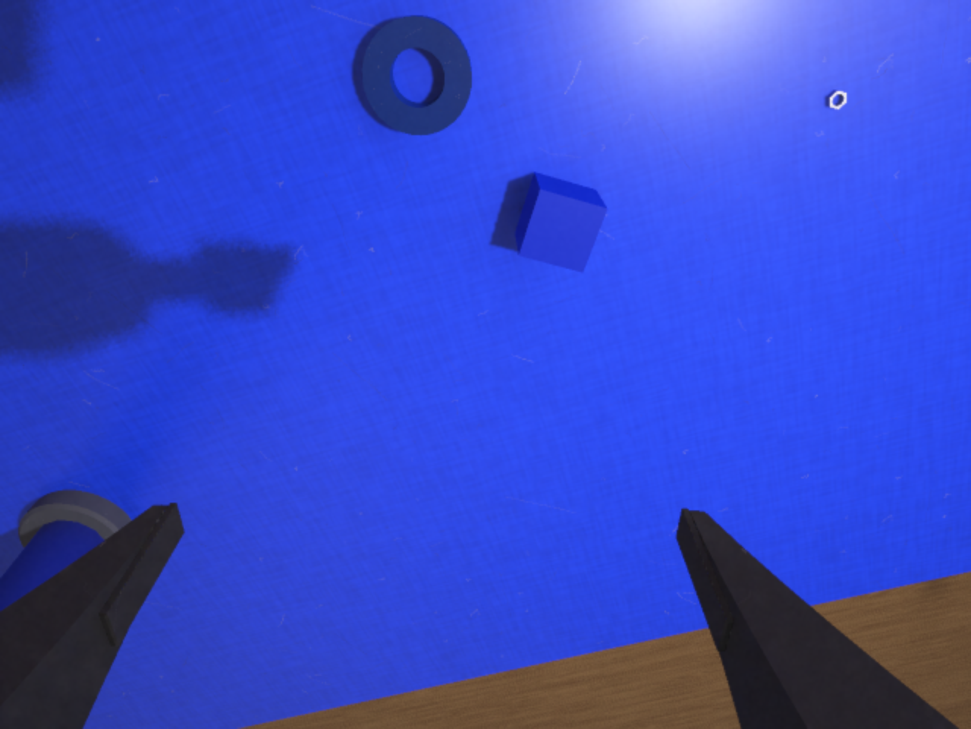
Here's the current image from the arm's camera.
The side of the gripper that point x=428, y=415 is on is the left.
The TCP must translate sideways to align with the roll of tape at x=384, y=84, by 4.7 cm to the left.
The in-plane displacement between the gripper axis and the nut amounts to 23.2 cm to the right and 4.6 cm up.
The left/right gap between the gripper fingers and the cube measures 5.7 cm to the right.
Looking down the gripper's axis, the fingertips are behind the cube by 28.4 cm.
Relative to the gripper, point x=363, y=149 is on the left.
